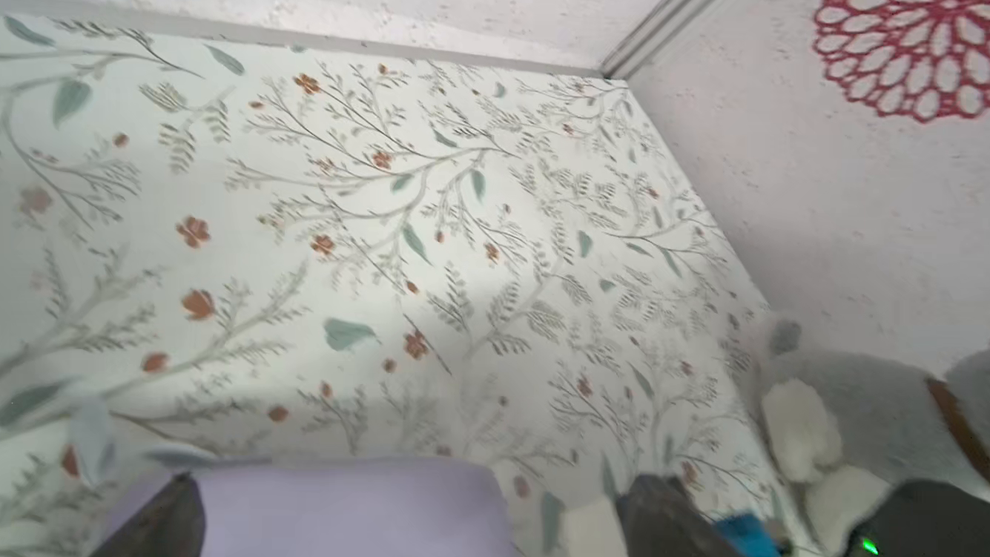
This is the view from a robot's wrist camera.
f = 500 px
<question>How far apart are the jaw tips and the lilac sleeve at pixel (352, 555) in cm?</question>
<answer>Close to 13.6 centimetres.</answer>
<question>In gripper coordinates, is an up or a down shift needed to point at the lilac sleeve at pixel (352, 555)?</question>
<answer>It's down.</answer>
